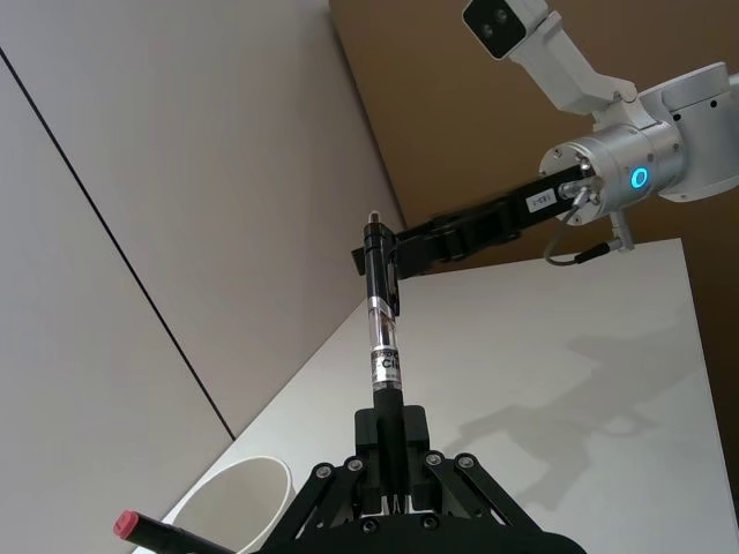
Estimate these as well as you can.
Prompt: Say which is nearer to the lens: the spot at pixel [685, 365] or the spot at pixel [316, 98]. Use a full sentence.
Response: For the spot at pixel [685, 365] versus the spot at pixel [316, 98], closer to the camera is the spot at pixel [685, 365].

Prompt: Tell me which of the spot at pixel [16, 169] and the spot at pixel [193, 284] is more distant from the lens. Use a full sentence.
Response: Comparing how far the spot at pixel [16, 169] and the spot at pixel [193, 284] are from the camera, the farther is the spot at pixel [193, 284].

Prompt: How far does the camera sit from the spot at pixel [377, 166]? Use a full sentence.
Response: The camera is separated from the spot at pixel [377, 166] by 91.3 centimetres.

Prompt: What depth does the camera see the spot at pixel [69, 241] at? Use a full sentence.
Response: Measured from the camera, the spot at pixel [69, 241] is 44.7 centimetres away.

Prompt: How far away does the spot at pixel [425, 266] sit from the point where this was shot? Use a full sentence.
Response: The spot at pixel [425, 266] lies at roughly 23.5 centimetres from the camera.

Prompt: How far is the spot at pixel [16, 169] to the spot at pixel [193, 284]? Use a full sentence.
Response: From the spot at pixel [16, 169] to the spot at pixel [193, 284] it is 21.0 centimetres.

